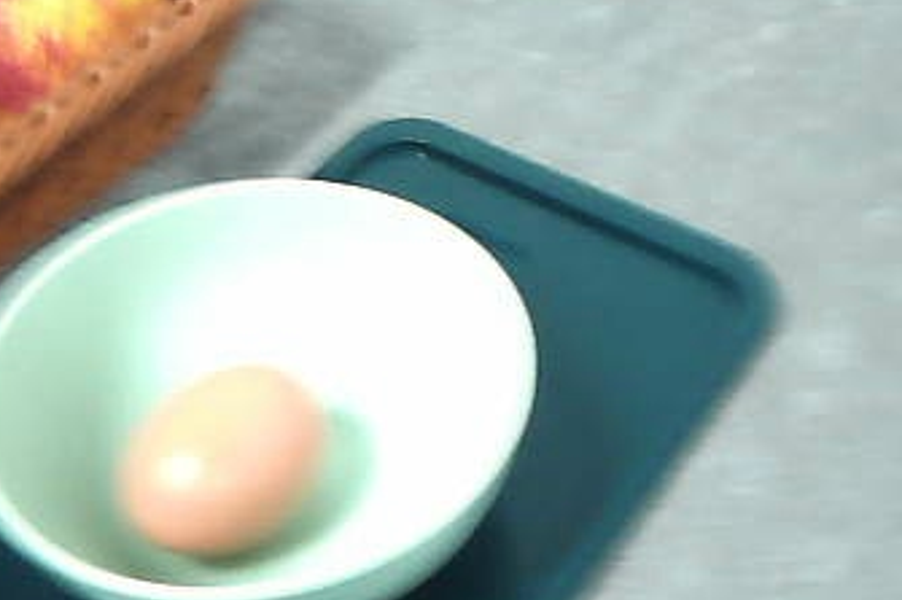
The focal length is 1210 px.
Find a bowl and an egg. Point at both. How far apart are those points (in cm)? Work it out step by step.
Bowl: pixel (340, 283), depth: about 33.6 cm
Egg: pixel (219, 464), depth: about 30.0 cm
Gap across the image: about 5.6 cm
Depth gap = 33.6 - 30.0 = 3.6 cm
Straight-line distance = sqrt(gap across the image^2 + depth gap^2) = sqrt(5.6^2 + 3.6^2) = 6.7 cm
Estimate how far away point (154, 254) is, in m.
0.324
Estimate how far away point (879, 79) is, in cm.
46.1
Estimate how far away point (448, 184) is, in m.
0.420
